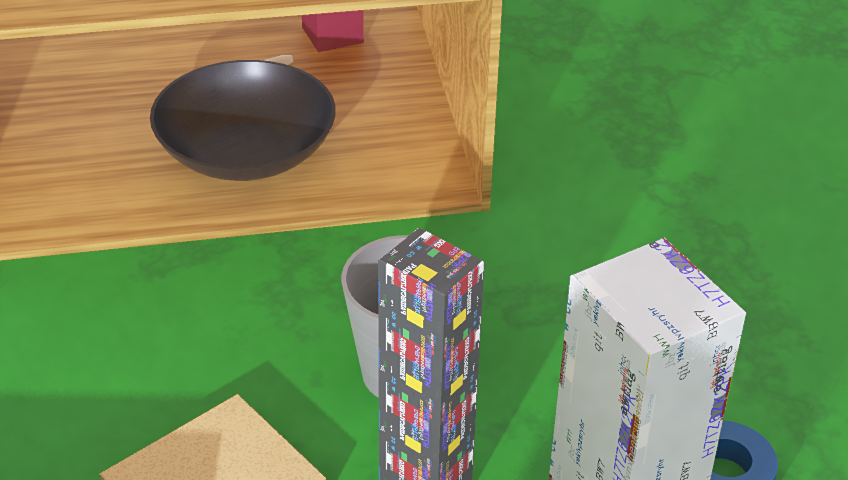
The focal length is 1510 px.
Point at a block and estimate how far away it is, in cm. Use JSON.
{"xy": [334, 29], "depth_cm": 131.3}
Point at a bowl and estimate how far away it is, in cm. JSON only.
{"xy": [243, 118], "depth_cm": 124.0}
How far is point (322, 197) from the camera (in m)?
1.17
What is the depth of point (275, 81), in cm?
124.3
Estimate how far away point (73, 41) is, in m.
1.33
